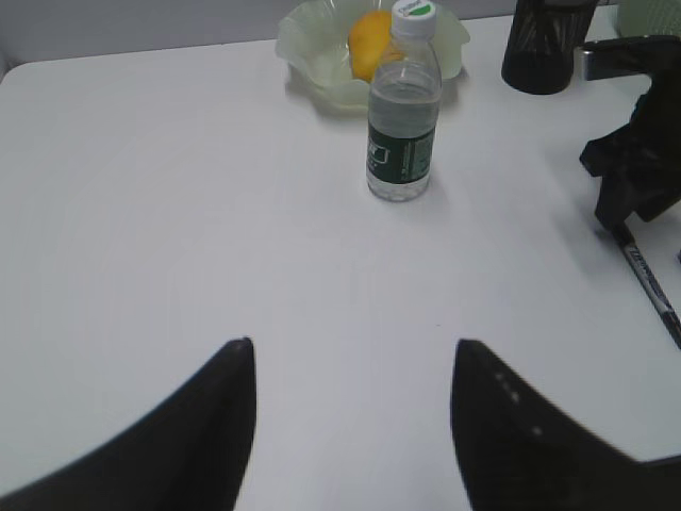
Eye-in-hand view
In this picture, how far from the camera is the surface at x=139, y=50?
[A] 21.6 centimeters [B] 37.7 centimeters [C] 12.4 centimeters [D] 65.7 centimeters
D
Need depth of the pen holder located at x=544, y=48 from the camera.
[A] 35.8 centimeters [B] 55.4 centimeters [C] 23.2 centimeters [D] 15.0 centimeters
B
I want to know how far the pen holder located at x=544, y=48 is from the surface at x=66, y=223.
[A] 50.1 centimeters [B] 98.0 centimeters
A
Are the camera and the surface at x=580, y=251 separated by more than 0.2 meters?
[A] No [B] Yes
B
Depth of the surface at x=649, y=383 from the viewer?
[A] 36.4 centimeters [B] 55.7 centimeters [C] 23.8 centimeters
A
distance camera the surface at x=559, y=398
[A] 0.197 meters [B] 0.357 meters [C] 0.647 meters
B
